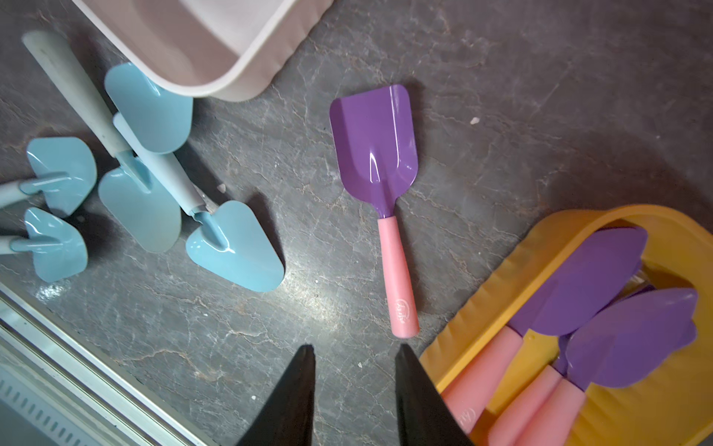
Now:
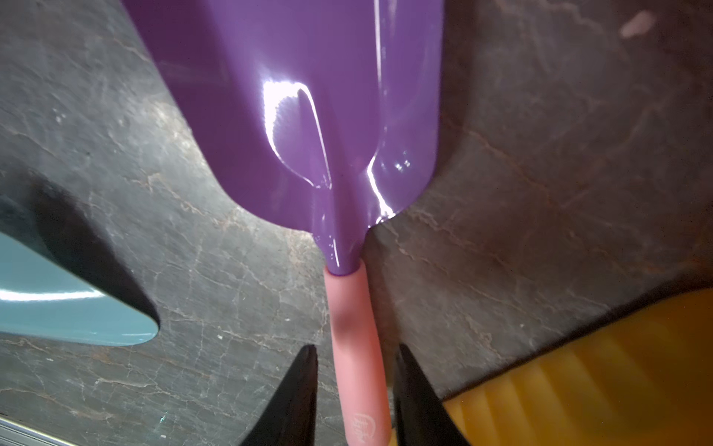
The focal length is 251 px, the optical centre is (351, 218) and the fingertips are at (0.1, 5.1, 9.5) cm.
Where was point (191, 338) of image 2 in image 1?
[300, 284]
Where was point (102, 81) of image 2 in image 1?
[297, 151]
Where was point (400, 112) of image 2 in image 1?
[403, 148]
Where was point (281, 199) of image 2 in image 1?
[360, 188]
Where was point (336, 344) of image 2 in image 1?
[384, 259]
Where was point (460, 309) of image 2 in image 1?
[445, 245]
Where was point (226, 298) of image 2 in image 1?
[325, 251]
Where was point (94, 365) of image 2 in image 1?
[232, 317]
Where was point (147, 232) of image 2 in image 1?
[295, 214]
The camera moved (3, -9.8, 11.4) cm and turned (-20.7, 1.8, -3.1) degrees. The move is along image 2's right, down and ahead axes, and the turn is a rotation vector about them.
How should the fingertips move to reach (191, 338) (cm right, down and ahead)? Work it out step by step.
Same point in image 1: (300, 284)
Lens distortion: small
Without the rotation = (300, 284) rotated by (20.7, -1.8, 3.1) degrees = (292, 189)
Parallax in y = 189 - 338 = -149 px
Pixels from centre = 189 - 218 = -29 px
Depth = (focal length * move down - pixels from centre * move ahead) / parallax = (251 * (-9.8) - (-29) * 11.4) / (-149) = (-2459.8 - (-330.6)) / (-149) = -2129.2 / (-149) = 14.3 cm
Right of the camera ≈ -9.1 cm
Down from the camera ≈ 6.4 cm
Offset = (right, down, depth) - fingertips = (-9.1, 6.4, 14.3) - (0.1, 5.1, 9.5) = (-9.2, 1.3, 4.8) cm
Between the fingers? no
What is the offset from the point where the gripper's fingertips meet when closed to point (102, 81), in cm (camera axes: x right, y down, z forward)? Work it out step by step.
Same point in image 1: (297, 151)
Lens distortion: small
Without the rotation = (297, 151) rotated by (20.7, -1.8, 3.1) degrees = (285, 33)
Parallax in x = 285 - 102 = 183 px
Pixels from centre = 285 - 351 = -66 px
Depth = (focal length * move right - pixels from centre * move ahead) / parallax = (251 * 3 - (-66) * 11.4) / 183 = (753 - (-752.4)) / 183 = 1505.4 / 183 = 8.2 cm
Right of the camera ≈ -8.2 cm
Down from the camera ≈ -4.2 cm
Offset = (right, down, depth) - fingertips = (-8.2, -4.2, 8.2) - (0.1, 5.1, 9.5) = (-8.3, -9.3, -1.3) cm
Between the fingers? no
